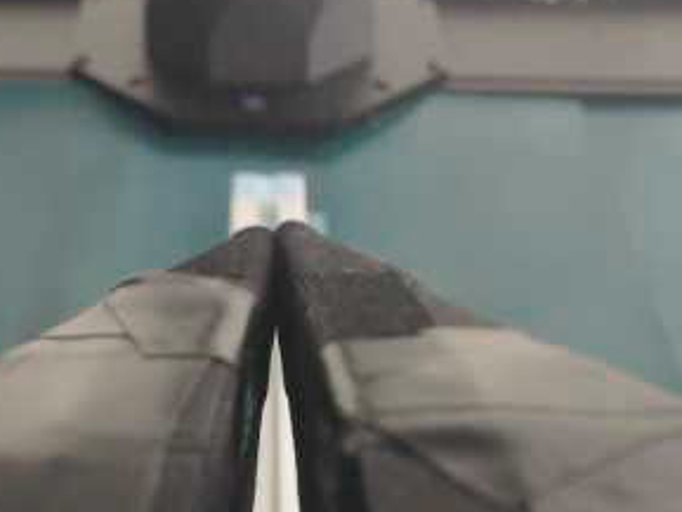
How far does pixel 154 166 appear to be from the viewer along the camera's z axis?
2.128 ft

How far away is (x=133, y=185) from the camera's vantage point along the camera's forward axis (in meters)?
0.63

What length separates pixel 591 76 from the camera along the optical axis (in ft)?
2.56

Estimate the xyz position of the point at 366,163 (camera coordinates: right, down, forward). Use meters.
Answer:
(0.012, -0.041, 0.668)

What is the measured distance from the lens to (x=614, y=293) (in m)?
0.59

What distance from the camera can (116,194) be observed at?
0.63 m

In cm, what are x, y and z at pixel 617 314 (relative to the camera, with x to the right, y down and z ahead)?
(10.5, 2.2, 57.9)

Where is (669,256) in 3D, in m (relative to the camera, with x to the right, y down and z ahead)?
(0.135, 0.000, 0.628)

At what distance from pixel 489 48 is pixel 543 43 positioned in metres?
0.03

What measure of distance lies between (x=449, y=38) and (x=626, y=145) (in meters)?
0.15

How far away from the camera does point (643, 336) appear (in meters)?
0.57

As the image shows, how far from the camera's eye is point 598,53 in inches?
31.77

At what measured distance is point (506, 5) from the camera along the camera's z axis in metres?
0.86

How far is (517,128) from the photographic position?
0.70 m

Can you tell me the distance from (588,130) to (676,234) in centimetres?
9.4
